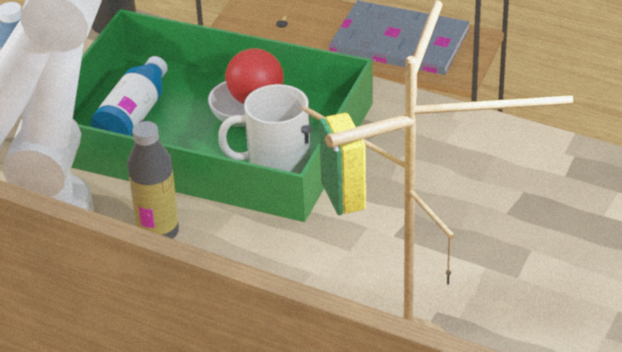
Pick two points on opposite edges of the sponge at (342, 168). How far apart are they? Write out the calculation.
True span ~ 10.2 cm
Edge pixels: (341, 114), (344, 213)
Span in pixels = sqrt((344 - 341)**2 + (213 - 114)**2) = 99 px
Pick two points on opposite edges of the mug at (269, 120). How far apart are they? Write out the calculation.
True span ~ 10.6 cm
Edge pixels: (260, 164), (277, 85)
Span in pixels = sqrt((277 - 260)**2 + (164 - 85)**2) = 81 px
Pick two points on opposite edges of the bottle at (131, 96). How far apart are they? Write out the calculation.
True span ~ 5.4 cm
Edge pixels: (117, 85), (149, 110)
Span in pixels = sqrt((149 - 117)**2 + (110 - 85)**2) = 41 px
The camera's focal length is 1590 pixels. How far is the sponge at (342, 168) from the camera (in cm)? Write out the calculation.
Distance = focal length * true span / span in pixels = 1590 * 10.2 / 99 = 163.8 cm
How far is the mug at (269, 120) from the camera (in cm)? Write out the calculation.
Distance = focal length * true span / span in pixels = 1590 * 10.6 / 81 = 208.1 cm
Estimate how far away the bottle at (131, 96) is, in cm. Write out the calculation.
Distance = focal length * true span / span in pixels = 1590 * 5.4 / 41 = 209.4 cm
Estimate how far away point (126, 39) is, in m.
2.287
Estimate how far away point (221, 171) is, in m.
2.013
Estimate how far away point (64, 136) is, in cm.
193.0
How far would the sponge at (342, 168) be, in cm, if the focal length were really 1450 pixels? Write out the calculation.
Distance = focal length * true span / span in pixels = 1450 * 10.2 / 99 = 149.4 cm
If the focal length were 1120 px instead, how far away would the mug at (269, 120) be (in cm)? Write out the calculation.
Distance = focal length * true span / span in pixels = 1120 * 10.6 / 81 = 146.6 cm
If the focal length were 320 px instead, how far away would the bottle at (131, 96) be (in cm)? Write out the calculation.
Distance = focal length * true span / span in pixels = 320 * 5.4 / 41 = 42.1 cm
